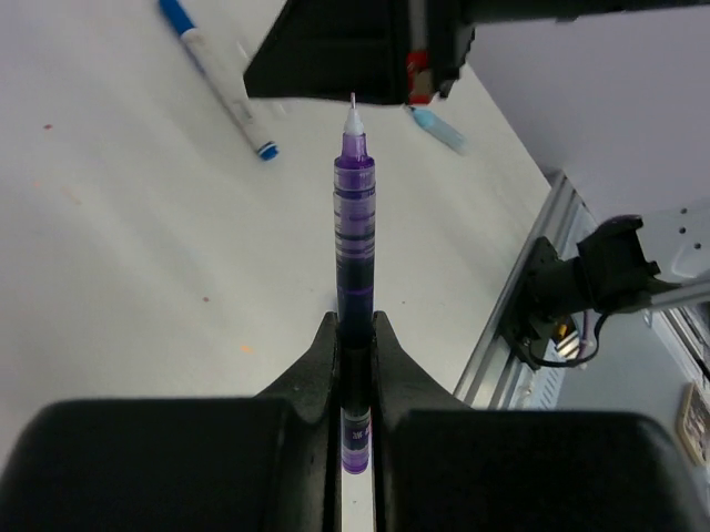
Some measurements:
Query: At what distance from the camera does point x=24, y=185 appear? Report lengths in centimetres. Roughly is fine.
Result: ~24 centimetres
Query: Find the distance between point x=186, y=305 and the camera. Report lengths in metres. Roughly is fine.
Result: ~0.27 metres
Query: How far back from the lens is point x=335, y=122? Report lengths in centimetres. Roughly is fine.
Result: ~42 centimetres
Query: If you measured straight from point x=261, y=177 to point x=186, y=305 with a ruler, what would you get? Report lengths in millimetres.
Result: ~120 millimetres
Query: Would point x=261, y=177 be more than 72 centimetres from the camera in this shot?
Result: no
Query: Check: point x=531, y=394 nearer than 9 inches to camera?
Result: no
